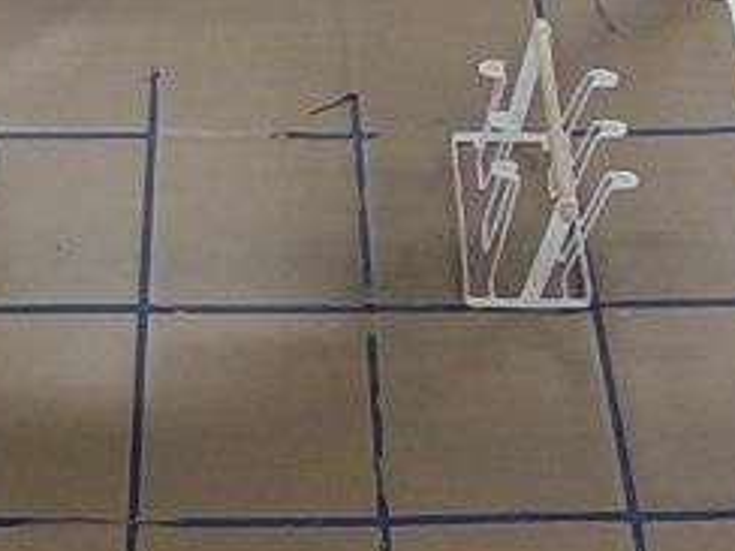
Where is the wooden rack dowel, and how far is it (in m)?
(561, 179), 1.041 m
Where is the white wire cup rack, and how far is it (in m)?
(525, 215), 1.225 m
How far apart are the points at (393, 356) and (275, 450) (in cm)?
16.0
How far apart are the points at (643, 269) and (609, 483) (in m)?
0.258
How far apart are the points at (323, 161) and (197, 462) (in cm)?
40.2
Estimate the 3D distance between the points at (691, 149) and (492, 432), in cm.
44.4
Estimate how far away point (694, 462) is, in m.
1.086
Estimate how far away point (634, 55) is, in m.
1.352
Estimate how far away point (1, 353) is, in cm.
115.4
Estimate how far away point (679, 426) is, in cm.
110.6
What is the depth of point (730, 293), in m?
1.180
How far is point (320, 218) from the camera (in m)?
1.236
